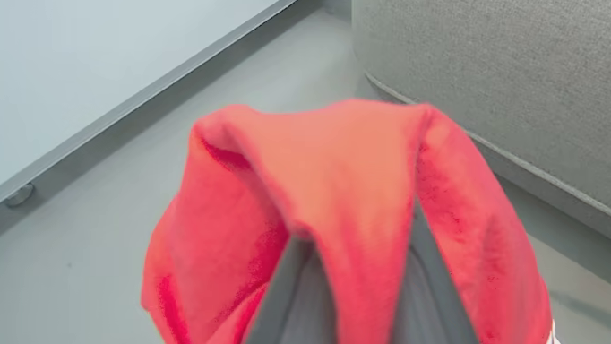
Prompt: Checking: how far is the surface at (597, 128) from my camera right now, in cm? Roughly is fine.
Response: 32 centimeters

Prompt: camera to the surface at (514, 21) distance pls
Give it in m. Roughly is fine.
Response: 0.31 meters

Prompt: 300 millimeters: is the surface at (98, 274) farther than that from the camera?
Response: yes

